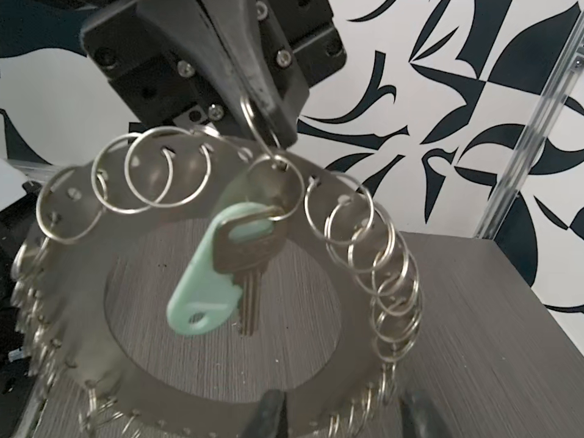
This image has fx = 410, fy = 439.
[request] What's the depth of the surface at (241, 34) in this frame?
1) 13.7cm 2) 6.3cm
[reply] 1
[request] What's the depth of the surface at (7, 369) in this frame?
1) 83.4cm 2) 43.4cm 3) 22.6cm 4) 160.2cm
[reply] 2
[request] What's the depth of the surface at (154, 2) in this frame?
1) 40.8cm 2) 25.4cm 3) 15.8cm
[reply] 3
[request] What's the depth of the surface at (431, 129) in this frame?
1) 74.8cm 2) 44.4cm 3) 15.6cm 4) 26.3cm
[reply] 1
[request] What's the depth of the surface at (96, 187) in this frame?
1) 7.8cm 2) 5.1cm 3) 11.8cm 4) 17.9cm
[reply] 3
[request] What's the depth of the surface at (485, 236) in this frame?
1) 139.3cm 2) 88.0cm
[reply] 2
